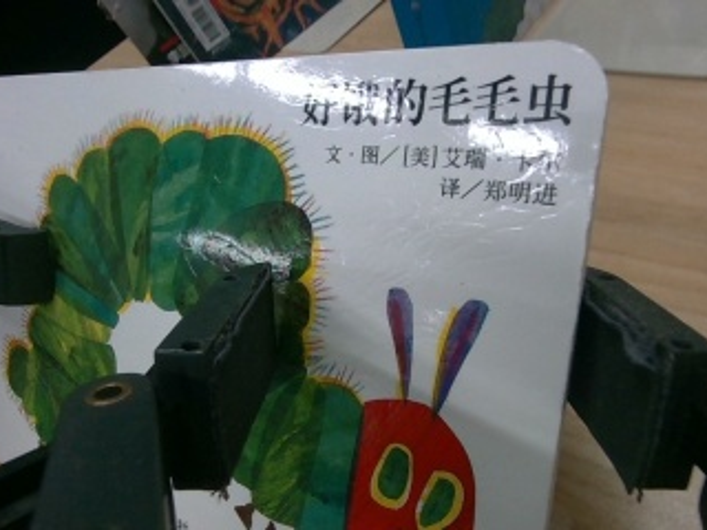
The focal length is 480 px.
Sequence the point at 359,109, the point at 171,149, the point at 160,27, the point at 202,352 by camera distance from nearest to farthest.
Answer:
the point at 202,352, the point at 359,109, the point at 171,149, the point at 160,27

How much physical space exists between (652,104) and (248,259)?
0.173 meters

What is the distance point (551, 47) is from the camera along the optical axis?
0.069 meters

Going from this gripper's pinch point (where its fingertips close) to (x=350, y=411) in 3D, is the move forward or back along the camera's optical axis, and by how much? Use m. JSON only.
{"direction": "back", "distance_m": 0.024}

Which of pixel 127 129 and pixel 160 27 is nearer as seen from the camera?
pixel 127 129

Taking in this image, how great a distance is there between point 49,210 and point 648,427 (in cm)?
14.4

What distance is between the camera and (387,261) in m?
0.083

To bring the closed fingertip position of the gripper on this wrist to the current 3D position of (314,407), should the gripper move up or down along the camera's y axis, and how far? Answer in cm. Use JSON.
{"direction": "down", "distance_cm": 2.0}

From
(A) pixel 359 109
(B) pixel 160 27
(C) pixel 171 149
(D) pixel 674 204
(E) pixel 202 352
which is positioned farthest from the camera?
(B) pixel 160 27

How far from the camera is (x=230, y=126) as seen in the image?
9.6 cm

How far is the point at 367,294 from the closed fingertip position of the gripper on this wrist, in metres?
0.029

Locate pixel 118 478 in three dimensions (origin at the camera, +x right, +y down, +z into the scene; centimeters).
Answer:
(-2.3, 2.1, 4.8)

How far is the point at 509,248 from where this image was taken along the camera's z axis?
0.244 feet

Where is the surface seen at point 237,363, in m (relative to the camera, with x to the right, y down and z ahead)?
(-0.017, 0.015, 0.072)

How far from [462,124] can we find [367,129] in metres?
0.017

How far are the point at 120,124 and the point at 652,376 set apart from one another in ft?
0.376

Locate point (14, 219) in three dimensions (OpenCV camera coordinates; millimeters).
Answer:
(-98, -13, 142)

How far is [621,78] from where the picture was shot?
0.197 m

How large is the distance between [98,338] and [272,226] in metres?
0.066

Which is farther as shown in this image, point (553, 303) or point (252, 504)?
point (252, 504)

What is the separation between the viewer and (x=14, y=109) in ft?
0.444

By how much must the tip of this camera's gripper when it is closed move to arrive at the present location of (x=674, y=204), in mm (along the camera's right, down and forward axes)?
(92, -26, 40)

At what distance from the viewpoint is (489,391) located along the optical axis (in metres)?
0.078

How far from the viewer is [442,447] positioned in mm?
81

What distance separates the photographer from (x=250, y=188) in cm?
9.5

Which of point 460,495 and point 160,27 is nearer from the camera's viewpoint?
point 460,495

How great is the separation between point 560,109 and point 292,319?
0.058m
